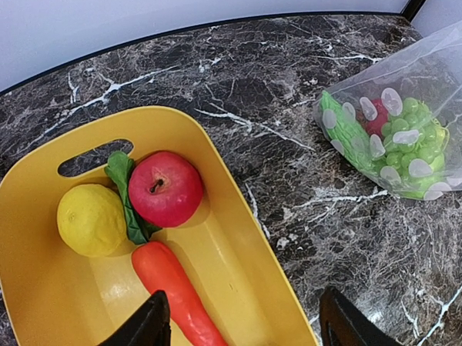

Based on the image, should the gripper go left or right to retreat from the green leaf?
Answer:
right
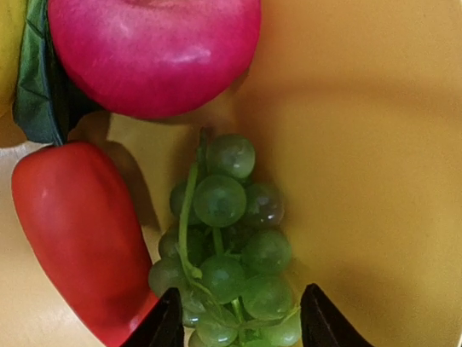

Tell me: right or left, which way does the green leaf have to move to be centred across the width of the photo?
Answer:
right
